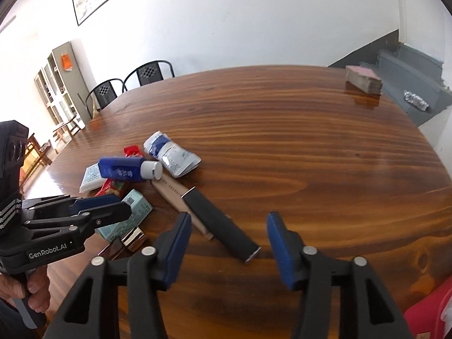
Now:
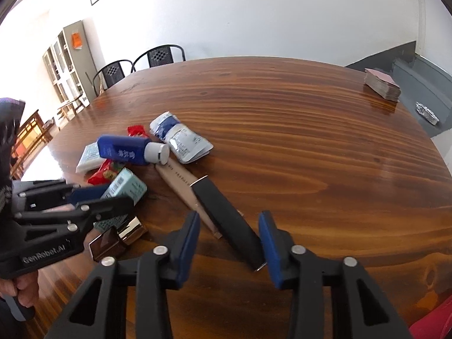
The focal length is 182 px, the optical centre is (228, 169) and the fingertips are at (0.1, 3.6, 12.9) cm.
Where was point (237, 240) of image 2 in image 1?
[227, 240]
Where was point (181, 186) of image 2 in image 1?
[174, 197]
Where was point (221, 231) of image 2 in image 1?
[213, 233]
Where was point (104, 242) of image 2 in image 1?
[112, 251]
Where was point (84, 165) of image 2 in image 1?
[86, 186]
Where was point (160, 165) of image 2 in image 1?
[155, 180]
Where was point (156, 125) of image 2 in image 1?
[149, 144]
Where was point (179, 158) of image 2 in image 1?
[171, 172]
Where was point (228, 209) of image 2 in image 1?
[215, 213]
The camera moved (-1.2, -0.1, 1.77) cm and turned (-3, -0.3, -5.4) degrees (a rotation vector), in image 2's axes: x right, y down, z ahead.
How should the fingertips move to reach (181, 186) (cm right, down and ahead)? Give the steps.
In image 1: (174, 197)
Lens distortion: small
With the camera's turn undone = (174, 197) rotated by (3, 0.3, 5.4) degrees = (173, 182)
Disparity in x = 173 - 181 = -8 px, too small to triangulate
Estimated depth ~ 16.3 cm
Right of the camera ~ -4.4 cm
Down from the camera ~ 1.6 cm
Offset = (right, down, depth) - fingertips = (-4.4, 1.6, 16.3) - (0.1, 3.6, 12.9) = (-4.5, -2.0, 3.4) cm
Between the fingers? no
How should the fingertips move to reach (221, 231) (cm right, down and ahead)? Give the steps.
In image 1: (213, 233)
Lens distortion: too large to triangulate
Estimated depth ~ 12.4 cm
Right of the camera ~ -0.5 cm
Down from the camera ~ 4.4 cm
Offset = (right, down, depth) - fingertips = (-0.5, 4.4, 12.4) - (0.1, 3.6, 12.9) = (-0.6, 0.8, -0.5) cm
Between the fingers? yes
